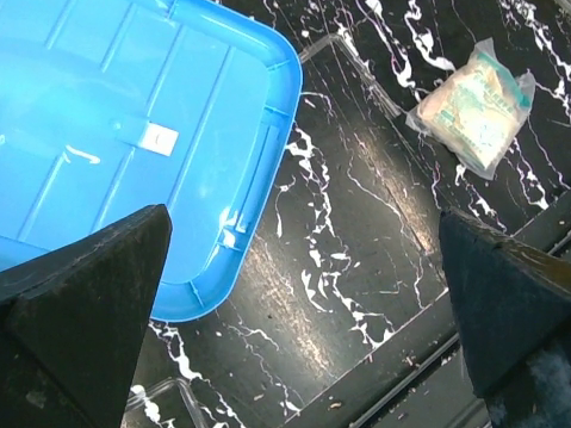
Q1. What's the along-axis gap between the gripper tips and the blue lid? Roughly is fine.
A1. About 7 inches.

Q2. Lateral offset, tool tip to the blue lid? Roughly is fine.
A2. 6 inches left.

